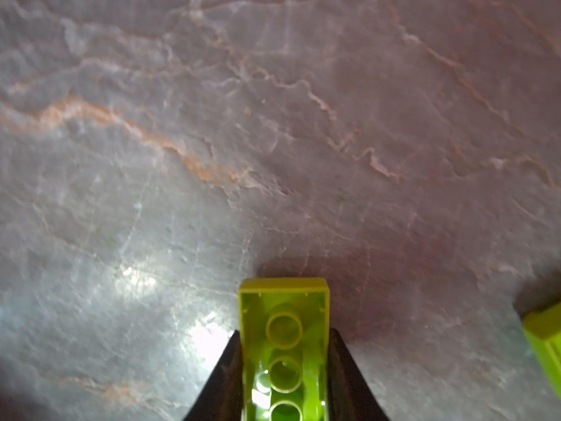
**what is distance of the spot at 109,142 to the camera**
9.4 centimeters

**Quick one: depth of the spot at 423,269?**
9.2 centimeters

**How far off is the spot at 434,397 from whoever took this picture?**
9.7 centimeters

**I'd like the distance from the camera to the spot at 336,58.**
8.6 centimeters

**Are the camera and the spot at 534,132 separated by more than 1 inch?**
yes

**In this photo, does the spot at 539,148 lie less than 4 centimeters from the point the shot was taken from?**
no

